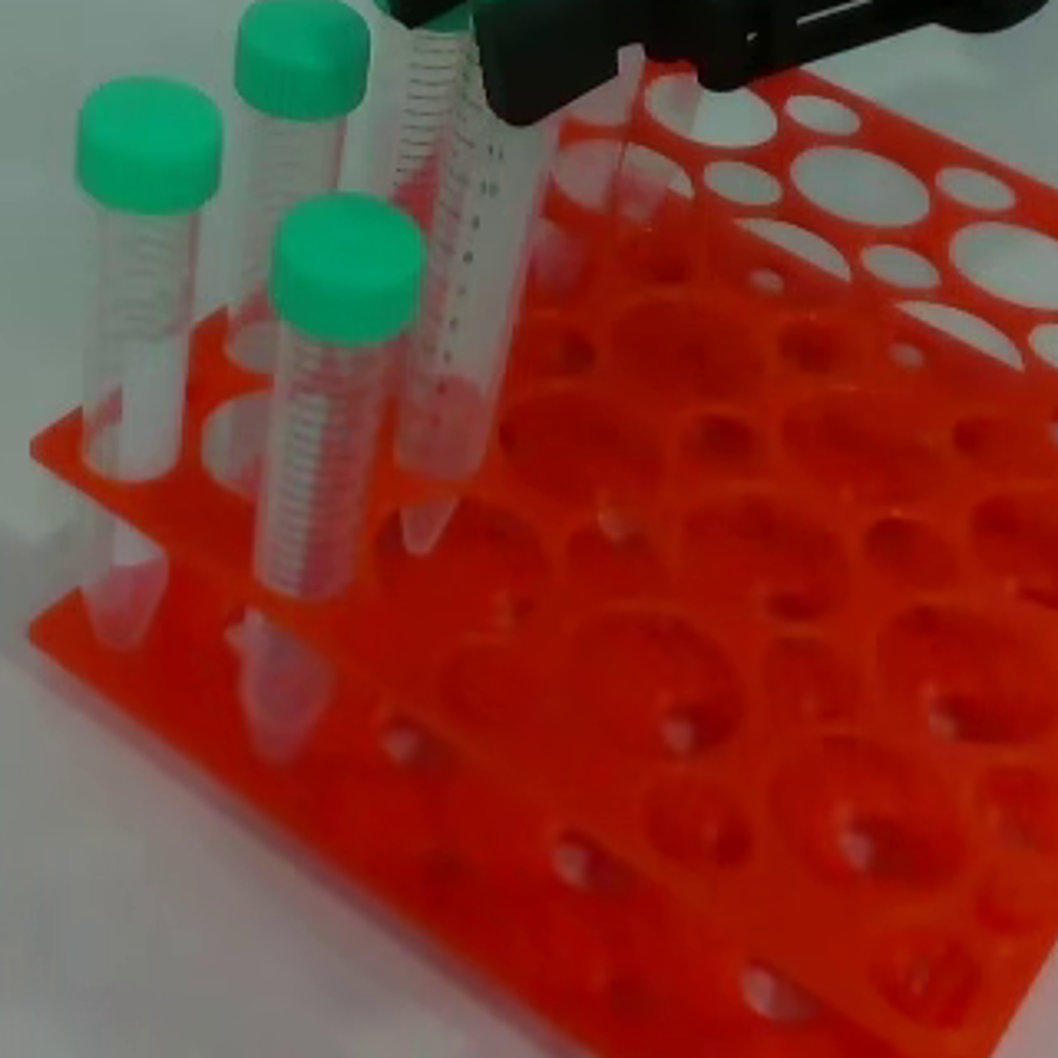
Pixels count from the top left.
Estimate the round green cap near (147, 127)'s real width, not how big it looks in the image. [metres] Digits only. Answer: 0.019
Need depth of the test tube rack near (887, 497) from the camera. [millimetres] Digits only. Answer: 357
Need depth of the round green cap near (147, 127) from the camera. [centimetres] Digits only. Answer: 27.2
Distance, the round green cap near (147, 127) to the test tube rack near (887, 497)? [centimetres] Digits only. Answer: 15.8
